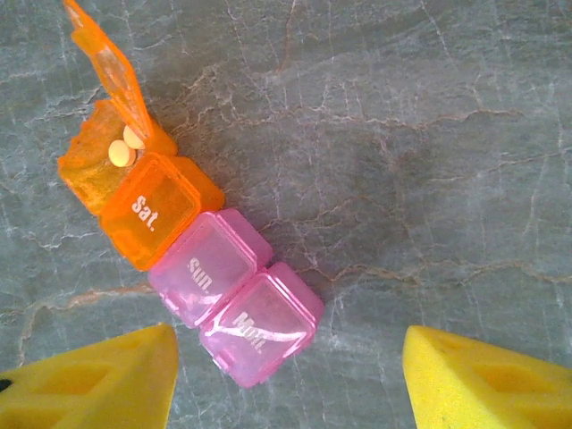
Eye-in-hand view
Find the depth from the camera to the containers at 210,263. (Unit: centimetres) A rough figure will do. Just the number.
12

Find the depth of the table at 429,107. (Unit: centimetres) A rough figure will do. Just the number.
12

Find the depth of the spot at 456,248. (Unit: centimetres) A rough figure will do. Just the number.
12

